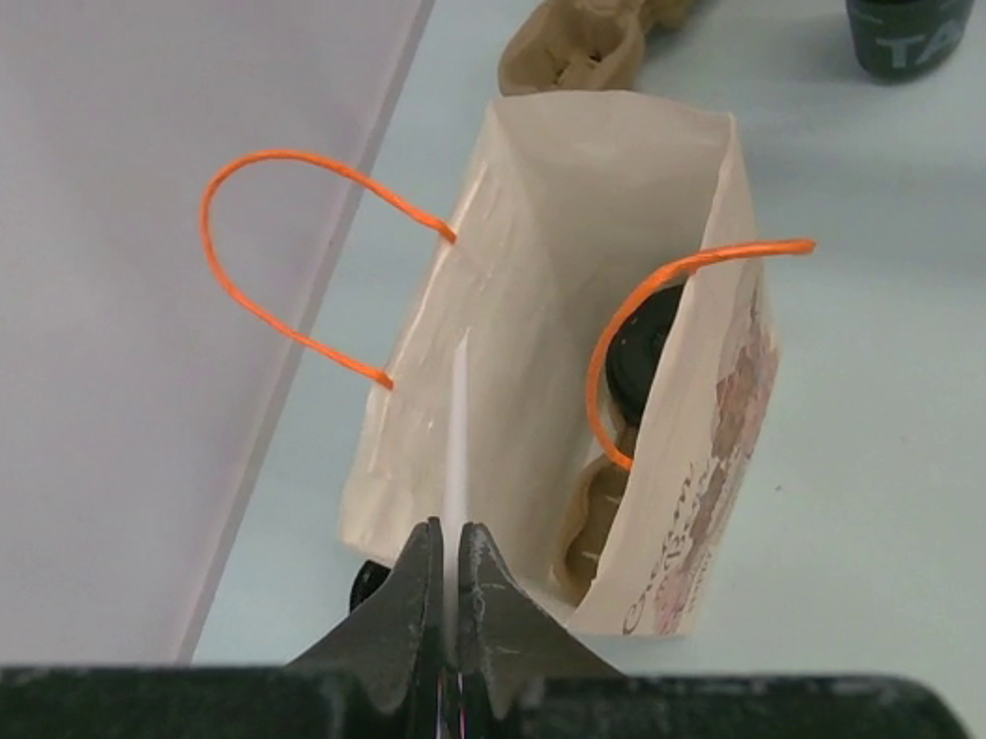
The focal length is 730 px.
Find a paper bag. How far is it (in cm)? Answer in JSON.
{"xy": [567, 279], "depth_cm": 43.8}
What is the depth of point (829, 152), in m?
0.521
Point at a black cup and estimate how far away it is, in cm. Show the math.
Position in the image: (908, 34)
Opposite edges: (854, 41), (960, 41)
Span in the image = 960 - 854 = 106 px
Actual span ≈ 6.6 cm
Distance = focal length · actual span / span in the image = 730 · 6.6 / 106 = 45.5 cm
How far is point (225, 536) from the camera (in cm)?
72.3
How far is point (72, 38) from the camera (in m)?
0.507
